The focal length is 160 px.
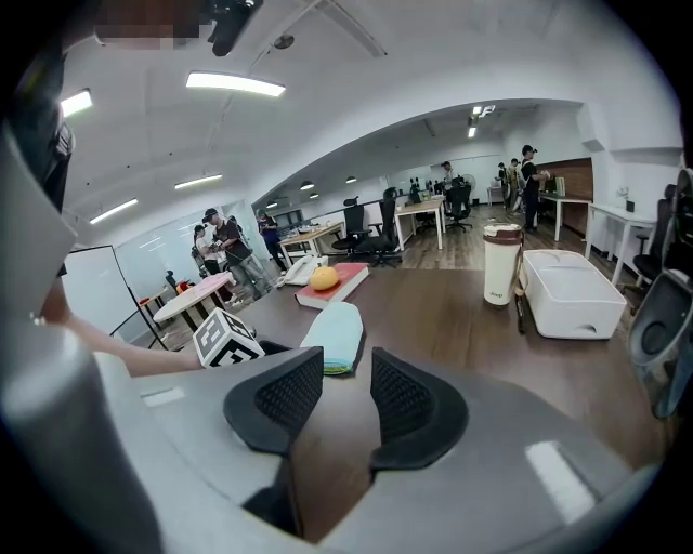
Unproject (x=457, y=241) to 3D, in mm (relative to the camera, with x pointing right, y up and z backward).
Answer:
(2085, 529, -2687)

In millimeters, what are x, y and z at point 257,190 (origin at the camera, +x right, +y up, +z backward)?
(-2709, 2413, -4326)

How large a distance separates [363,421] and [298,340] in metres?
0.275

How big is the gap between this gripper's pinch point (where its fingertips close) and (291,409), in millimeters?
49

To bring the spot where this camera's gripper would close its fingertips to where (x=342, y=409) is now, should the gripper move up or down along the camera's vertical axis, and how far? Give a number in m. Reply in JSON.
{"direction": "down", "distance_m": 0.181}

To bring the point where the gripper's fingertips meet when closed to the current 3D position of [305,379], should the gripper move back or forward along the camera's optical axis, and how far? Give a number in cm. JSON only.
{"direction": "back", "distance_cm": 2.4}

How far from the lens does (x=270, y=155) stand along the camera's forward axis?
3.371m

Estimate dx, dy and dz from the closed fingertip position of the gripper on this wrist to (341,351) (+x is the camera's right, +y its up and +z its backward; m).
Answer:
(-0.002, -0.114, -0.207)

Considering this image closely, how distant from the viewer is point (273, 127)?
9.077 ft

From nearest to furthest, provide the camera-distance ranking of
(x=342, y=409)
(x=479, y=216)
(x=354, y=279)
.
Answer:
(x=342, y=409)
(x=354, y=279)
(x=479, y=216)

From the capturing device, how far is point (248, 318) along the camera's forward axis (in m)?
0.598

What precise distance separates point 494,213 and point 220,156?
757.7 centimetres

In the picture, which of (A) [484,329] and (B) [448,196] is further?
(B) [448,196]

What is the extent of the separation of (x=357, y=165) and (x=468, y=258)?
465.2 cm

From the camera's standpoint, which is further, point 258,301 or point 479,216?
point 479,216

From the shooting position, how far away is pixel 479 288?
0.394 m

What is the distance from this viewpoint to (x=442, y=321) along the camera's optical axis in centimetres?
33.8

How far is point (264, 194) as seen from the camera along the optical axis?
4.251m

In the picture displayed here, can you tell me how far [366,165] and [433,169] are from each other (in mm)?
2222

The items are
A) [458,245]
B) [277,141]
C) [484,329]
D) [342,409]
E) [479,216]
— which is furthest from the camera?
[479,216]

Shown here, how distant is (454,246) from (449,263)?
0.719 m

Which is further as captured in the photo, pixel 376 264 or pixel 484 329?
pixel 376 264

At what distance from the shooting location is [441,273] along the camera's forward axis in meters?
0.534

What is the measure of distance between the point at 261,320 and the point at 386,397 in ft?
1.966

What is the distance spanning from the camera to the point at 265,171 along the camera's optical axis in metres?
3.755

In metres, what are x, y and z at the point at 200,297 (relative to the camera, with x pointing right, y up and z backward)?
(-1.287, -0.240, -1.152)

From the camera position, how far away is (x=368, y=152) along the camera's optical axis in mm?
4622
